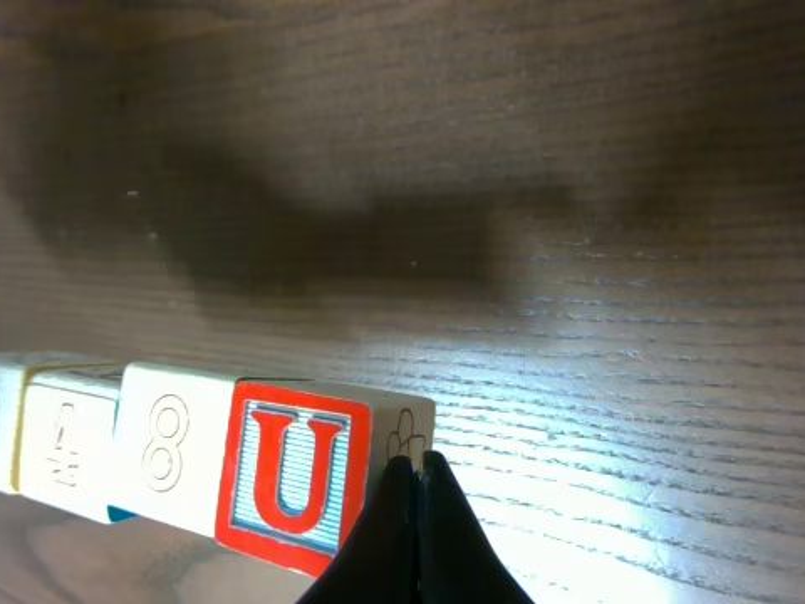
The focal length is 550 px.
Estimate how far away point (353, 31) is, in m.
0.16
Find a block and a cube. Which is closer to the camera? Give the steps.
Block: pixel (317, 433), depth ≈ 9.4 cm
Cube: pixel (71, 395), depth ≈ 12.1 cm
Compare the depths: 9.4 < 12.1
Answer: block
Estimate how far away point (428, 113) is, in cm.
15.7
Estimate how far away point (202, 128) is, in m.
0.19
